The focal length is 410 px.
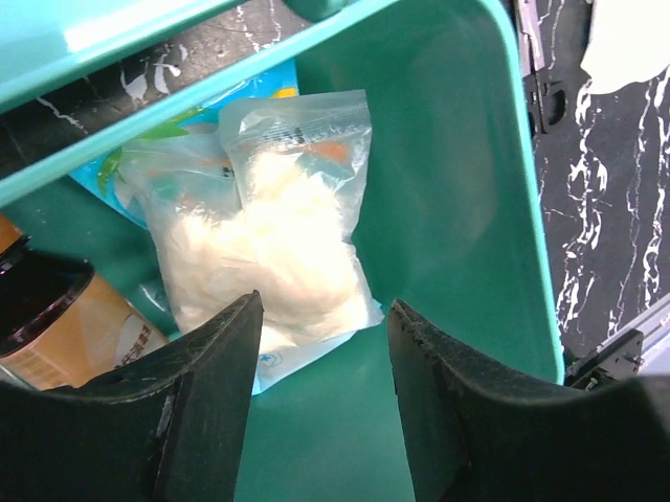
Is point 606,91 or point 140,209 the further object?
point 606,91

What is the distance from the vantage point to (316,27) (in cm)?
6.9

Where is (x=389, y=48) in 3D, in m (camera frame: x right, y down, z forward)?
(0.018, -0.058, 0.115)

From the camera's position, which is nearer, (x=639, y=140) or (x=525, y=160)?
(x=525, y=160)

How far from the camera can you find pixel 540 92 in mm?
273

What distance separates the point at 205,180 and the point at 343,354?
0.413 ft

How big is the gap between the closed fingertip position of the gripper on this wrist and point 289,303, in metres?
0.014

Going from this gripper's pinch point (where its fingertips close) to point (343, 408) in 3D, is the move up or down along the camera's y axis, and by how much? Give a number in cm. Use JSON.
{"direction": "down", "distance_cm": 5.4}

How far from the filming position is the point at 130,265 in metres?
0.183

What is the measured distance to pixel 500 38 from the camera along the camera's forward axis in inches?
3.54

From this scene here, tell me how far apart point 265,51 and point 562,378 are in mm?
148

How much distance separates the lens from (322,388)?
0.684ft

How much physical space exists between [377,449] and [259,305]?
0.082m

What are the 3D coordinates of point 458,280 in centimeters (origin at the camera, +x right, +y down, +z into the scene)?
(5.3, 1.1, 16.5)

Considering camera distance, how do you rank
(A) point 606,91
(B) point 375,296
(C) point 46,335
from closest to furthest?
(C) point 46,335, (B) point 375,296, (A) point 606,91

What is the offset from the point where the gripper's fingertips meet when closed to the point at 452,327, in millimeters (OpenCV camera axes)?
(59, 15, 39)

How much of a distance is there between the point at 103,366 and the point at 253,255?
0.225ft

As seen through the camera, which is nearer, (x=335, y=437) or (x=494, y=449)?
(x=494, y=449)

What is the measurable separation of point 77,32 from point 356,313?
13.0 centimetres

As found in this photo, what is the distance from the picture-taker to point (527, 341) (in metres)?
0.148

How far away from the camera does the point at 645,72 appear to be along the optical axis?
310 mm

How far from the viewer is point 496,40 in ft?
0.298

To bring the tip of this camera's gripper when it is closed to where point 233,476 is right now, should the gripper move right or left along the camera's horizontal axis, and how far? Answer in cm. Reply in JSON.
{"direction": "left", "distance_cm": 2.3}

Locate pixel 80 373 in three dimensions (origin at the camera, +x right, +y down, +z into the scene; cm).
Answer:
(-8.7, 4.3, 14.4)

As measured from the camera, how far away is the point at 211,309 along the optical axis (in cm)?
15.1

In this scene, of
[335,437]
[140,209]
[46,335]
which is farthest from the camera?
[335,437]

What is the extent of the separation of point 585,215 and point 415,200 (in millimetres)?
266
